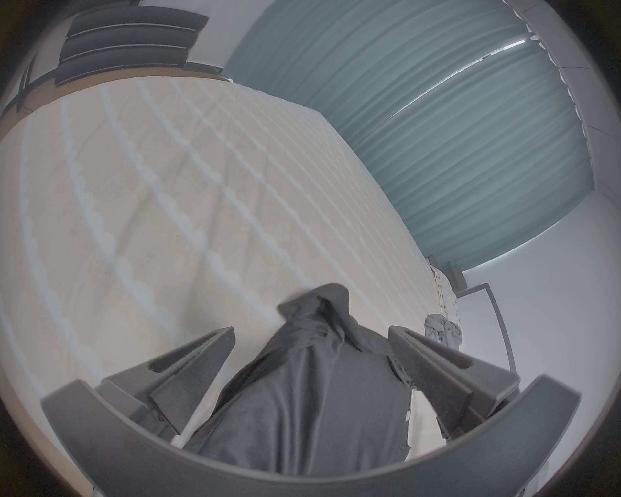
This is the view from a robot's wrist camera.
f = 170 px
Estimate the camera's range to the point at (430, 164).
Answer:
1077mm
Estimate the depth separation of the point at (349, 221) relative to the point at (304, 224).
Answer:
133mm
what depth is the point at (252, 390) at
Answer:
125mm
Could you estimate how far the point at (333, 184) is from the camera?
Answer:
465mm
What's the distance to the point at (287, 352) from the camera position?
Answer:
166mm
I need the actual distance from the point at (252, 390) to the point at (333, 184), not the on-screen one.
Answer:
482mm
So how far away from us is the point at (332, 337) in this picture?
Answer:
215mm
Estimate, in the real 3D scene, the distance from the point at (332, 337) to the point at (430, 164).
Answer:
1502mm
